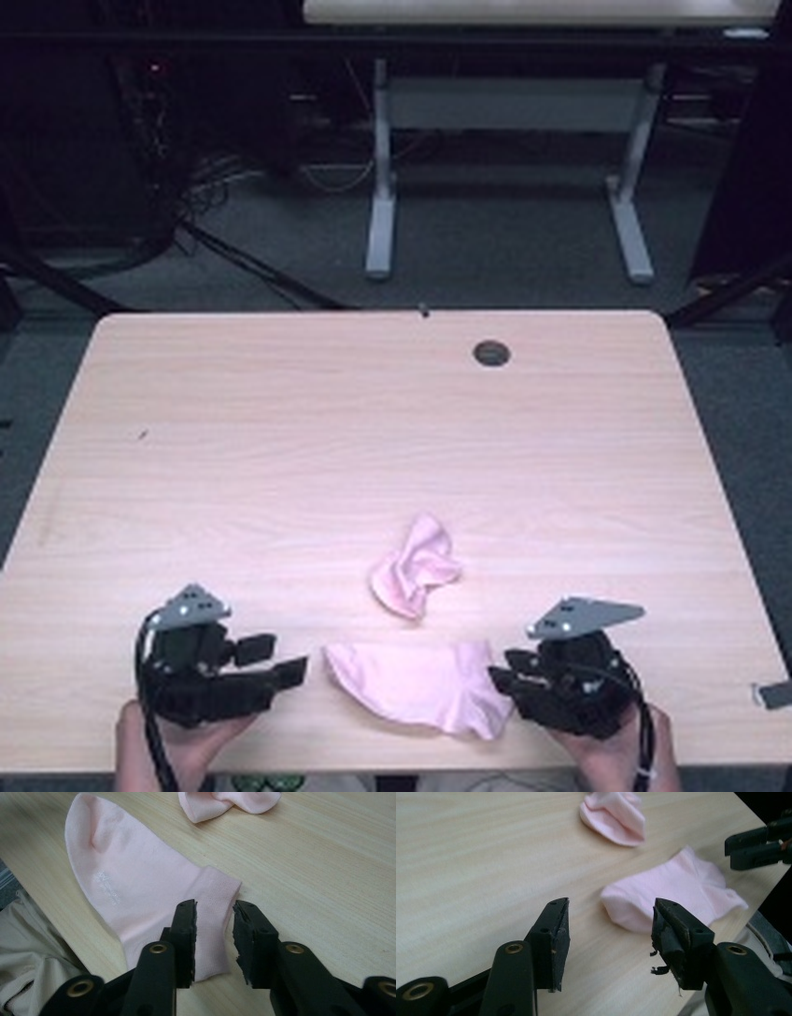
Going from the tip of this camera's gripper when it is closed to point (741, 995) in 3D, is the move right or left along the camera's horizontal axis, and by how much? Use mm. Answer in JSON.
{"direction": "right", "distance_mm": 26}

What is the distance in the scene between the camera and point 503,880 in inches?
5.96

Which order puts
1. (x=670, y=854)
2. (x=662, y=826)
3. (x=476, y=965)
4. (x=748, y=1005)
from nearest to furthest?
(x=748, y=1005) → (x=476, y=965) → (x=670, y=854) → (x=662, y=826)

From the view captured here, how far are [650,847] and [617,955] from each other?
0.138 meters

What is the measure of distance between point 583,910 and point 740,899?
0.174 m

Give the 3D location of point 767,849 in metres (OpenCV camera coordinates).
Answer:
(0.169, -0.053, 0.196)

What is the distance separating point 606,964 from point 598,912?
4.2 cm

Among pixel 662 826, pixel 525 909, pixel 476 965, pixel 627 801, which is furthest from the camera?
pixel 662 826

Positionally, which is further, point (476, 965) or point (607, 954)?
point (607, 954)

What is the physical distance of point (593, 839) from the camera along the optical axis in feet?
0.674

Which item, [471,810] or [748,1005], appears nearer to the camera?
[748,1005]

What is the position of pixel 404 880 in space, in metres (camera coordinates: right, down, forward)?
(-0.119, -0.015, 0.127)

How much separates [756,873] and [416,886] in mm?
402

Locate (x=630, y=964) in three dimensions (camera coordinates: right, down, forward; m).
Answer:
(0.029, 0.047, 0.159)

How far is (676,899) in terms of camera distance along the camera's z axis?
207 mm

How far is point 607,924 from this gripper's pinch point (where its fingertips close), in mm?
55

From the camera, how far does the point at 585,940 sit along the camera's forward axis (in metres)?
0.154

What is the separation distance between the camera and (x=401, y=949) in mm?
112

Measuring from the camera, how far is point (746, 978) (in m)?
0.053

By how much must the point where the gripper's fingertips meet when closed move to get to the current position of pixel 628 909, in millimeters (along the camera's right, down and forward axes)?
(17, -4, 45)

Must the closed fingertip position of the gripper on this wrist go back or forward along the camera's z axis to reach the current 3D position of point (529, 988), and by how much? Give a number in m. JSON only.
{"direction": "back", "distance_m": 0.061}

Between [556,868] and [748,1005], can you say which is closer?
[748,1005]

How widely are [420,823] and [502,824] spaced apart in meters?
0.055

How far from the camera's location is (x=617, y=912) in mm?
161

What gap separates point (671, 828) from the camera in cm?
27.0

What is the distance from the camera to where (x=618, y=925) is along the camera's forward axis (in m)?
0.170

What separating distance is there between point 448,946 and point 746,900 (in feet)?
1.044
